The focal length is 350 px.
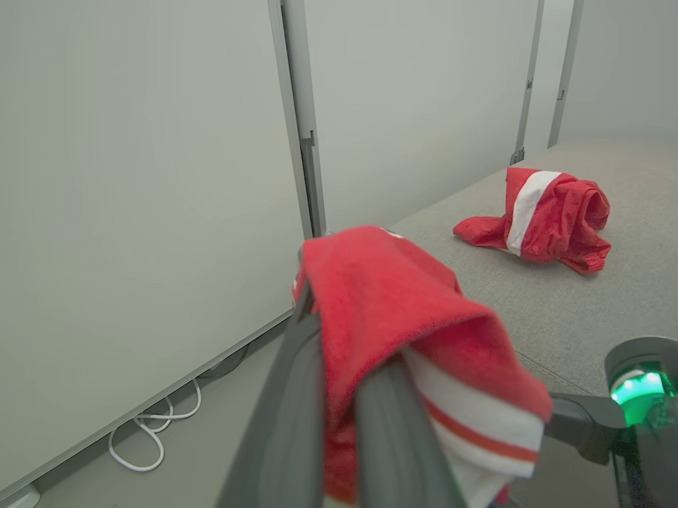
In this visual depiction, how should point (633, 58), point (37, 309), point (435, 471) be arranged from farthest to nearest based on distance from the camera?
point (633, 58)
point (37, 309)
point (435, 471)

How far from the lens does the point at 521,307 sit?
43.1cm

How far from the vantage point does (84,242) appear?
0.542 metres

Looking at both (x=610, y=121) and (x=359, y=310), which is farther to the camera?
(x=610, y=121)

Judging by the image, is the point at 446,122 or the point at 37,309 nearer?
the point at 37,309

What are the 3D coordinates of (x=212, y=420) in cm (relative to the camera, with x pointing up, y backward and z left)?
(-35.8, -74.9, 27.1)

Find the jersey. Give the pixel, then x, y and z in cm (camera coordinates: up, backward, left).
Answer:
[389,303], at (-1.1, -7.5, -1.1)

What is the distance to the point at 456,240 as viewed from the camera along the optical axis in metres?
0.570

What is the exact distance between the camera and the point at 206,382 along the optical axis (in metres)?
0.836

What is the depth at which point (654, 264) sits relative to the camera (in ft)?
1.481

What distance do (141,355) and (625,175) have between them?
3.472 feet

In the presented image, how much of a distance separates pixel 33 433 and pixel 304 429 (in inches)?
31.10

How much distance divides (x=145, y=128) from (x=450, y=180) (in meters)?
0.959

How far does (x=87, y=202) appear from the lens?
52.7 centimetres

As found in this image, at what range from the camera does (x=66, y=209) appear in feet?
1.677

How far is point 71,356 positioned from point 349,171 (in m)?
0.683

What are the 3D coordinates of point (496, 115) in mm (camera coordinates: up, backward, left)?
(509, -1228, -580)

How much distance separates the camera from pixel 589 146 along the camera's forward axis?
90.6 cm
